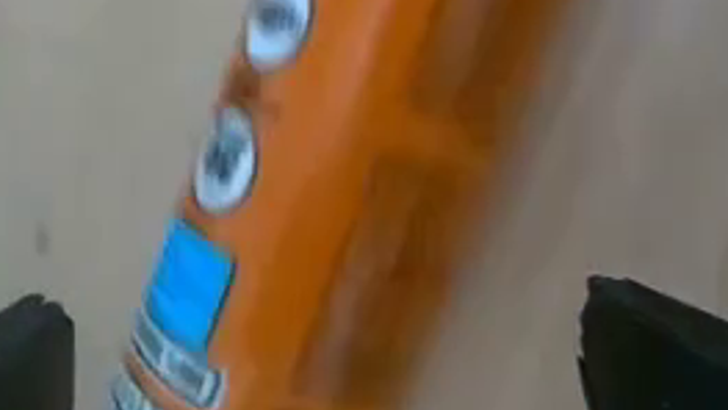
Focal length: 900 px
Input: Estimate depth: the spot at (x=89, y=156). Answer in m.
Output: About 0.197 metres
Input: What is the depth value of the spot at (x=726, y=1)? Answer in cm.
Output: About 16.8 centimetres
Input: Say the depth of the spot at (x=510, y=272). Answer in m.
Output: About 0.178 metres
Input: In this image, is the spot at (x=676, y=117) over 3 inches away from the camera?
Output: Yes
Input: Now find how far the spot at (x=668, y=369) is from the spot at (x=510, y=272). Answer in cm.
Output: About 8.7 centimetres
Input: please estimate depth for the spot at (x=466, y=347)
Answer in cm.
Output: About 18.1 centimetres
